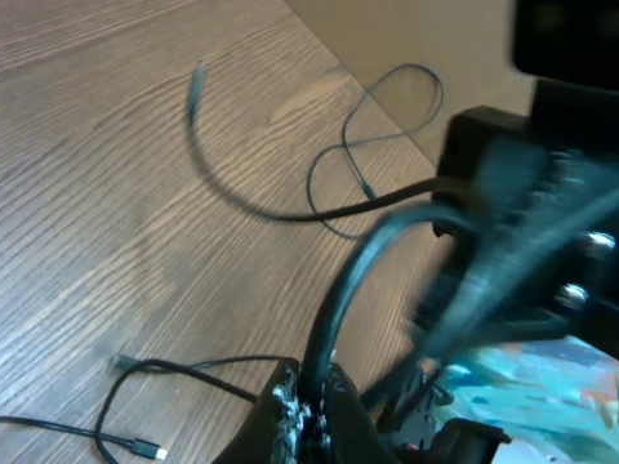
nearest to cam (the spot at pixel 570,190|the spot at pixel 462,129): the spot at pixel 570,190
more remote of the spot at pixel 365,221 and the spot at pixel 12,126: the spot at pixel 365,221
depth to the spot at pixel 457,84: 713 mm
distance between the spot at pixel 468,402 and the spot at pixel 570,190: 1382 mm
